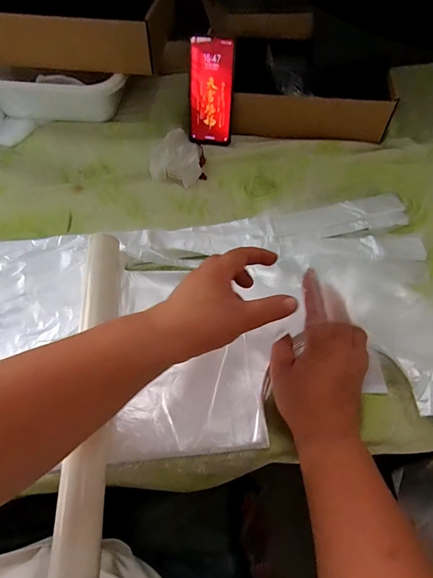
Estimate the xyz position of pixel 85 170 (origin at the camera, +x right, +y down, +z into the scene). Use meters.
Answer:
(-0.232, -0.209, 0.602)

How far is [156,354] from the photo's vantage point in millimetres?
272

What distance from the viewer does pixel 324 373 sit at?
332 millimetres

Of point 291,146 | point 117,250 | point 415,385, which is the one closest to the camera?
point 415,385

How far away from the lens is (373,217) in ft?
1.721

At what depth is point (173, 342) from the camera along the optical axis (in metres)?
0.278

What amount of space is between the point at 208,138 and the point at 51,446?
1.880 feet

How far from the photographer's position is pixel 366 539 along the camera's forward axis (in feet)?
0.859

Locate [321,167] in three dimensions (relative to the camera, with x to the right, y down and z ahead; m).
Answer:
(0.181, -0.210, 0.592)

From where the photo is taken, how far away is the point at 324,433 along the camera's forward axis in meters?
0.317

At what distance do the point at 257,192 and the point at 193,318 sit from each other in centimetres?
35.2

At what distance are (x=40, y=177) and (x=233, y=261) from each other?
1.462ft

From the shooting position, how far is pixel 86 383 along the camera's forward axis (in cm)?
24.7

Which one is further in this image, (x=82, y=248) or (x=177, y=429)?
(x=82, y=248)

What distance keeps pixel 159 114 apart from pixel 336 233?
45.8 centimetres

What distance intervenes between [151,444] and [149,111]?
0.646 meters

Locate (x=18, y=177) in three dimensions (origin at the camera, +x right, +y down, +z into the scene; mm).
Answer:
(-342, -193, 590)

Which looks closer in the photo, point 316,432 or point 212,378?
point 316,432

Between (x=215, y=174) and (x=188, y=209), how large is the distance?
0.086m

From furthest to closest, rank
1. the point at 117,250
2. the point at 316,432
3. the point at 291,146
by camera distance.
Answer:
the point at 291,146, the point at 117,250, the point at 316,432

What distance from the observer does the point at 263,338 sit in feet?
1.322

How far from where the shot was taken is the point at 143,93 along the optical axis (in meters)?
0.744
